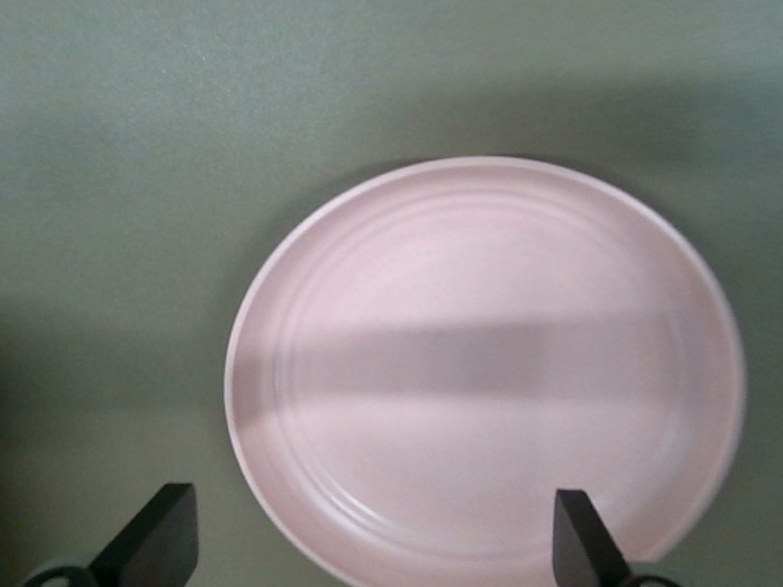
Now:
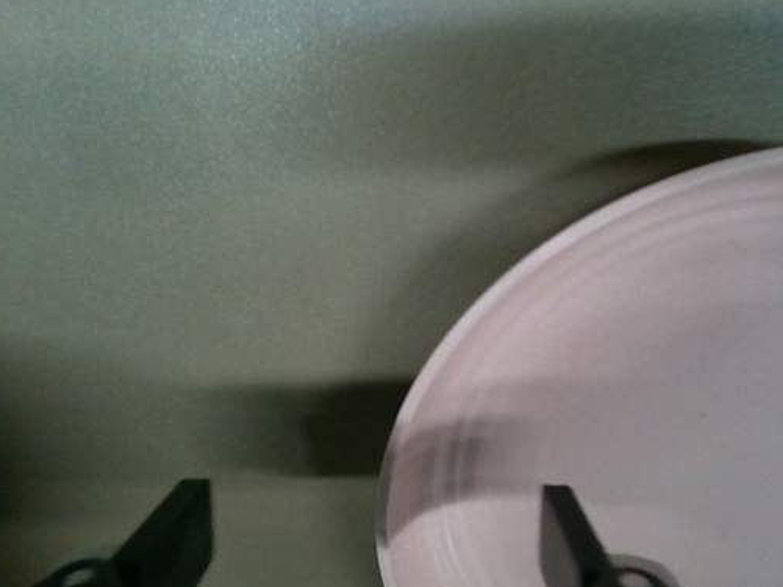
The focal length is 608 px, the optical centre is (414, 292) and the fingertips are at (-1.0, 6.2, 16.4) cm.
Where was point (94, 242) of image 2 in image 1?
[44, 227]
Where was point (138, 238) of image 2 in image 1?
[73, 223]
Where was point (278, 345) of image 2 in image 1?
[168, 296]
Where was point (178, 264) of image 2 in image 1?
[100, 241]
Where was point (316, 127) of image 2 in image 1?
[185, 151]
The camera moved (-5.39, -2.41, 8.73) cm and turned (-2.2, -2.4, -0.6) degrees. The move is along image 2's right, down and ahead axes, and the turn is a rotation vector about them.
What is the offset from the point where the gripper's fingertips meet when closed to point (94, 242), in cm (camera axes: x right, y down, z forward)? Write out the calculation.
In image 1: (44, 227)
Lens distortion: small
Corrected for the turn = (44, 227) rotated by (2.2, 2.4, 0.6) degrees = (77, 201)
Shift in y = 201 − 242 = -41 px
Pixels from centre = 201 − 292 = -91 px
Depth = (focal length × move down − pixels from centre × move ahead) ÷ shift = (608 × (-2.41) − (-91) × 8.73) ÷ (-41) = (-1465.28 − (-794.43)) ÷ (-41) = -670.85 ÷ (-41) = 16.4 cm
Right of the camera = (x − centre x) × depth ÷ focal length = (94 − 414) × 16.4 ÷ 608 = -8.6 cm
Down from the camera = (y − centre y) × depth ÷ focal length = (242 − 292) × 16.4 ÷ 608 = -1.3 cm
Offset = (right, down, depth) − fingertips = (-8.6, -1.3, 16.4) − (-1.0, 6.2, 16.4) = (-7.6, -7.5, 0.0) cm
Between the fingers? no
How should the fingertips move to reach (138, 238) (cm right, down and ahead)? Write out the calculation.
In image 1: (73, 223)
Lens distortion: small
Corrected for the turn = (73, 223) rotated by (2.2, 2.4, 0.6) degrees = (105, 198)
Shift in y = 198 − 238 = -40 px
Pixels from centre = 198 − 292 = -94 px
Depth = (focal length × move down − pixels from centre × move ahead) ÷ shift = (608 × (-2.41) − (-94) × 8.73) ÷ (-40) = (-1465.28 − (-820.62)) ÷ (-40) = -644.66 ÷ (-40) = 16.1 cm
Right of the camera = (x − centre x) × depth ÷ focal length = (138 − 414) × 16.1 ÷ 608 = -7.3 cm
Down from the camera = (y − centre y) × depth ÷ focal length = (238 − 292) × 16.1 ÷ 608 = -1.4 cm
Offset = (right, down, depth) − fingertips = (-7.3, -1.4, 16.1) − (-1.0, 6.2, 16.4) = (-6.3, -7.6, -0.3) cm
Between the fingers? no
